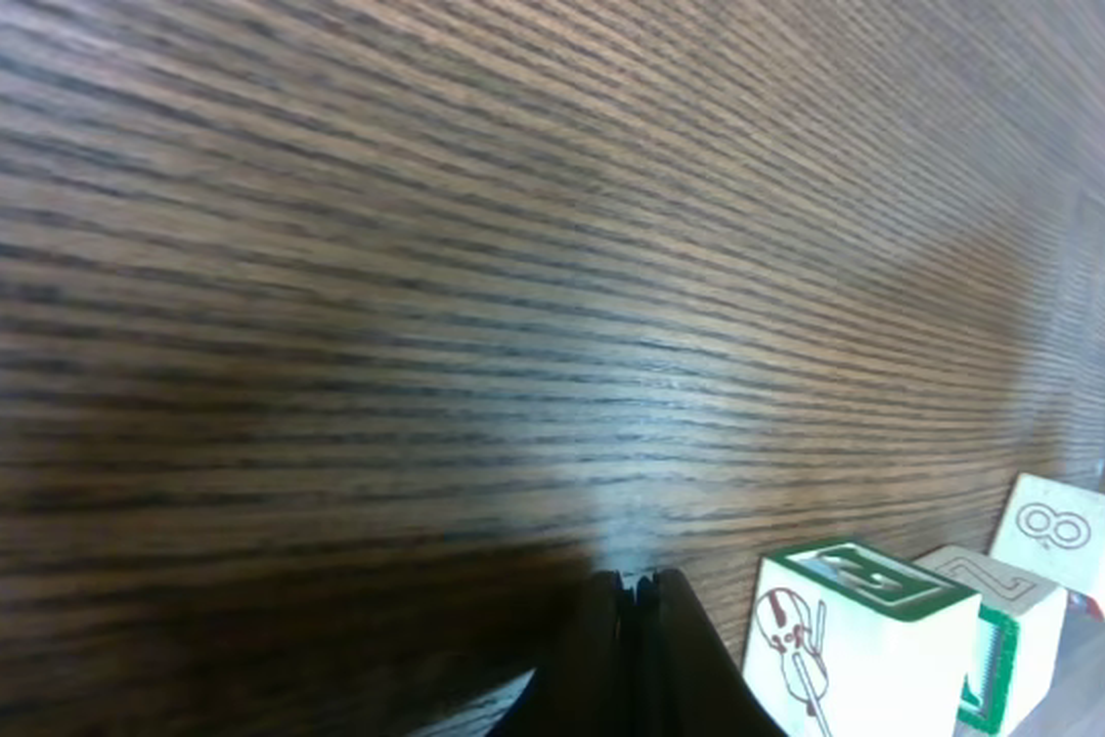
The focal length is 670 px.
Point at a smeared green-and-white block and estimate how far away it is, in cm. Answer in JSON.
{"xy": [1024, 600], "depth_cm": 14.7}
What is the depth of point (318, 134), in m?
0.063
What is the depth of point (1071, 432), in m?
0.240
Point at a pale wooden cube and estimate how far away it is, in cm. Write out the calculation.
Location: (860, 637)
Edges: (750, 627), (969, 659)
Apparent span = sqrt((969 - 750)**2 + (659 - 627)**2) = 221 px
True span ~ 3.8 cm
Depth = focal length * true span / apparent span = 670 * 3.8 / 221 = 11.5 cm
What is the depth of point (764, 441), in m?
0.118
